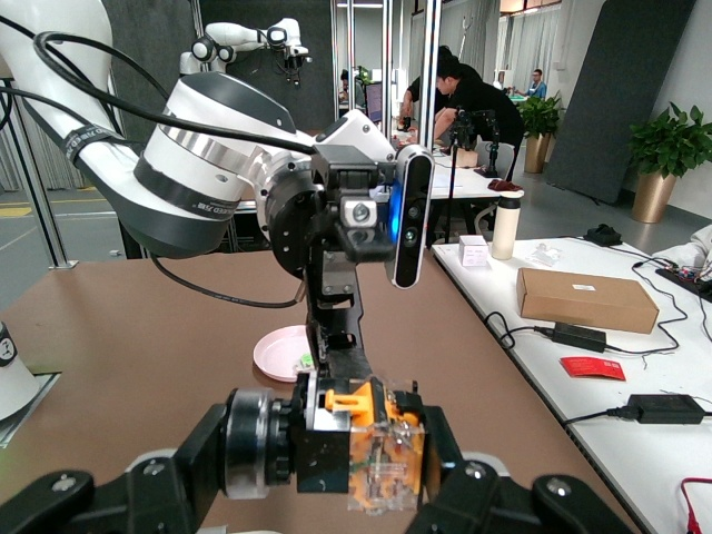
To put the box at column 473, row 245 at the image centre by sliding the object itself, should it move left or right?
Left.
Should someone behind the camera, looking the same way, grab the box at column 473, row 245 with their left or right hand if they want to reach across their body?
Left.
